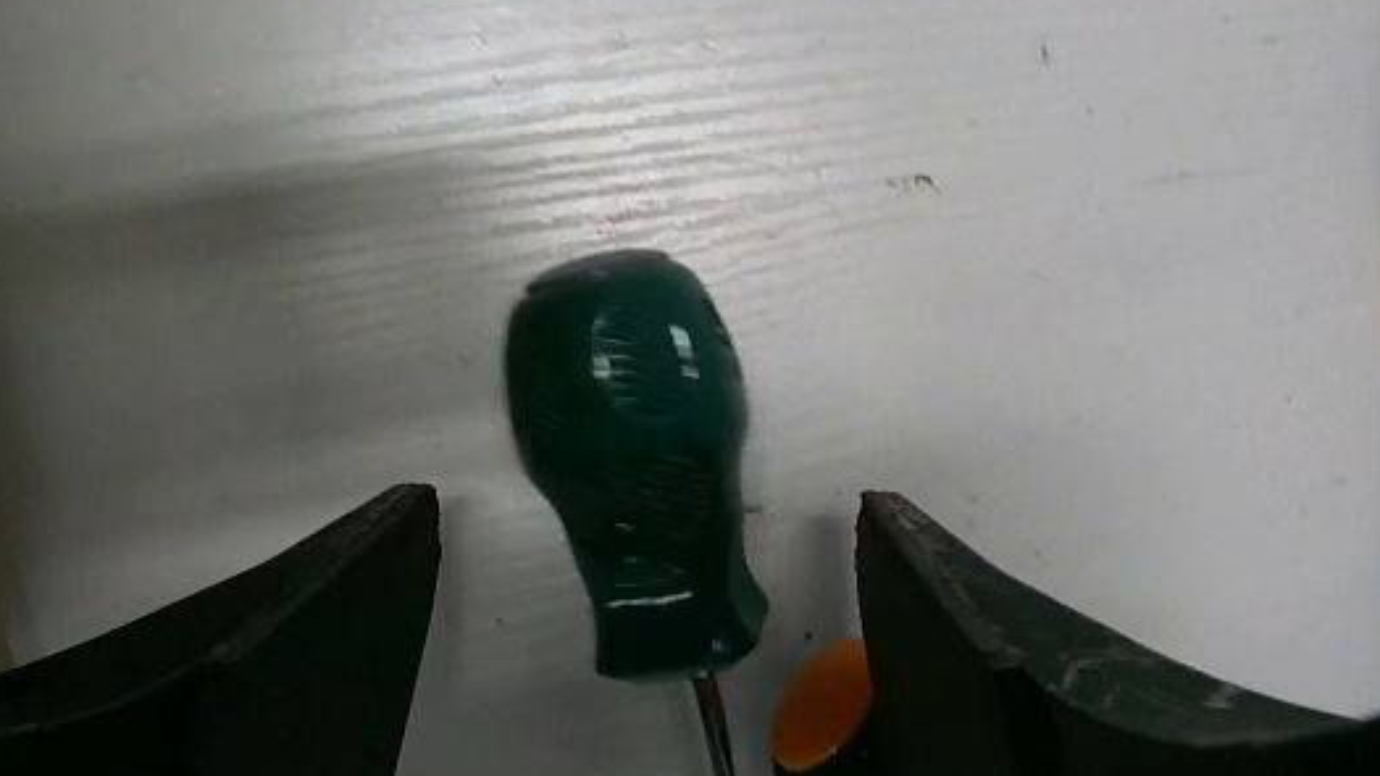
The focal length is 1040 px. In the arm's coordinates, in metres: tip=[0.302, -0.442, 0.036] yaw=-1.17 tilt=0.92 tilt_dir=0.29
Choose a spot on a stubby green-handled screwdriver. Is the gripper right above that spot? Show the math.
Stubby green-handled screwdriver: pixel (634, 445)
Going straight down, the gripper lands at: (642, 512)
Error right in the picture ≈ -0.001 m
Error up in the picture ≈ 0.009 m
Picture right, in the arm's axes = (cos(yaw), sin(yaw)) = (cos(-1.17), sin(-1.17)) = (0.390, -0.921)
Picture up, in the arm's axes = (-sin(yaw), cos(yaw)) = (0.921, 0.390)
Move = error right * picture right + error up * picture up = -0.001 * (0.390, -0.921) + 0.009 * (0.921, 0.390) = (0.008, 0.004) m
Goal = tip + move = (0.302, -0.442) + (0.008, 0.004) = (0.310, -0.438) m
Distance to move = sqrt(0.008^2 + 0.004^2) = 0.009 m
Lined up (within 0.02 m)? 0.009 < 0.02, so yes
